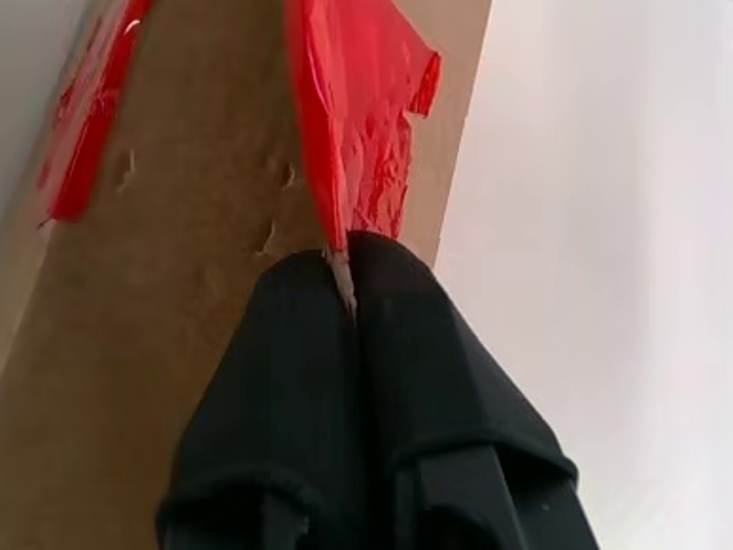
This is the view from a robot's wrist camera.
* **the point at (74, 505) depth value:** 8.8 cm.
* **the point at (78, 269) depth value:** 9.5 cm.
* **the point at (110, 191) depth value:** 9.8 cm.
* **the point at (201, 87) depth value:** 10.3 cm.
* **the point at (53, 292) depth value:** 9.4 cm.
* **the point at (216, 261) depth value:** 9.9 cm.
